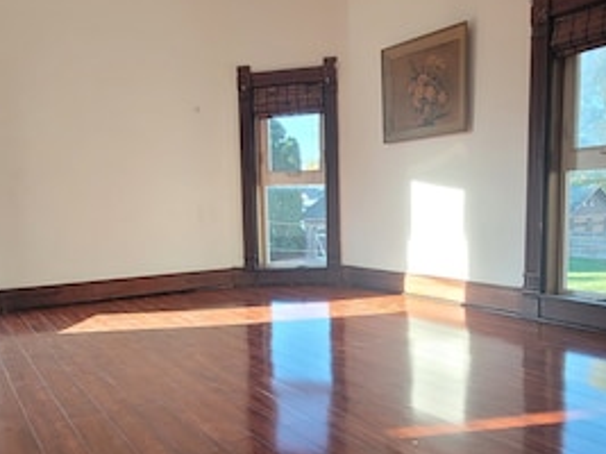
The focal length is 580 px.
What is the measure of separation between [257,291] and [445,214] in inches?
83.2

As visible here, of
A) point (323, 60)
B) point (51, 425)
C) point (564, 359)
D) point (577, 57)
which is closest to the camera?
point (51, 425)

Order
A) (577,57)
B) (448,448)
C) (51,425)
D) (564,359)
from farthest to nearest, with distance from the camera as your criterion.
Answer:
(577,57) > (564,359) > (51,425) > (448,448)

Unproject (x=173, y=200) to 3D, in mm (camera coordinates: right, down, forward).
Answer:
(-1280, -242, 6103)

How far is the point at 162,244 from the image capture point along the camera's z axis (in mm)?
6054

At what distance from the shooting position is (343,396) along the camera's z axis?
2680 mm

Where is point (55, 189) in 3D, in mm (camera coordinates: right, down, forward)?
(-2206, -315, 5556)

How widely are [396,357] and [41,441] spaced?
185 centimetres

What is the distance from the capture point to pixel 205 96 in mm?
6174

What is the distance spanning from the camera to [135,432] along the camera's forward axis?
2382mm

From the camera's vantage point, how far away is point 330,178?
240 inches

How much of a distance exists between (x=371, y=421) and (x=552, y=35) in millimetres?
3129

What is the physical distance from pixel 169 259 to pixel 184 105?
62.2 inches

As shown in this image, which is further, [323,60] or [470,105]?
[323,60]

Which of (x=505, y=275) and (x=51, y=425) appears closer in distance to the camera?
(x=51, y=425)

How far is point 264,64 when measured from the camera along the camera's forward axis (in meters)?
6.21

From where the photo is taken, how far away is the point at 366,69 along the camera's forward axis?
5.76m

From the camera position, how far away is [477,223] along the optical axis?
15.4ft

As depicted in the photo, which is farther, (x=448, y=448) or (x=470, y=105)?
(x=470, y=105)

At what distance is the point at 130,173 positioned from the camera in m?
5.90

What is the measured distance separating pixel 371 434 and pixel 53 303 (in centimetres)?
415

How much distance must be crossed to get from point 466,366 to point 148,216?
3.88 m

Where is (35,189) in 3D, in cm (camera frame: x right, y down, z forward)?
(-234, -31, 547)
